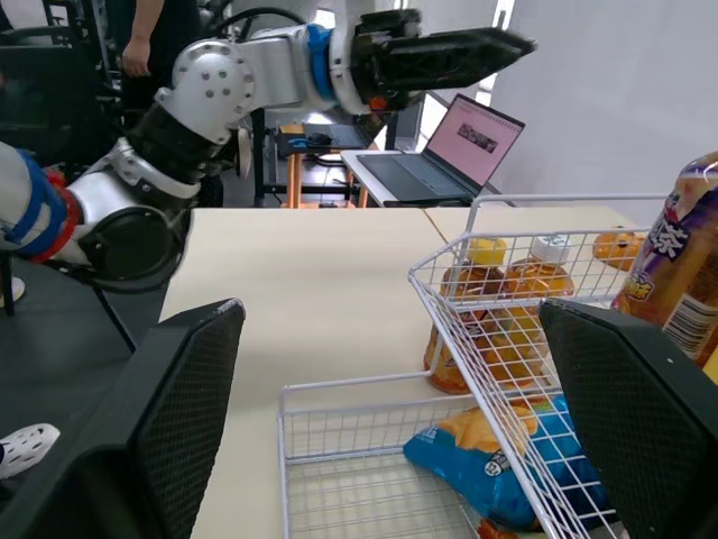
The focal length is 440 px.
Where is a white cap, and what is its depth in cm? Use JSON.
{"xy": [552, 247], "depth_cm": 36.6}
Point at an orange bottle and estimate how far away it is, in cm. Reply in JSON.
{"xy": [479, 253], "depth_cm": 36.2}
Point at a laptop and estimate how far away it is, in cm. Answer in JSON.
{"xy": [475, 135], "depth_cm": 124.0}
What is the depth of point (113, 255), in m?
0.315
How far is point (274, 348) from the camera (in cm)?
45.1
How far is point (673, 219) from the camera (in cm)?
22.2
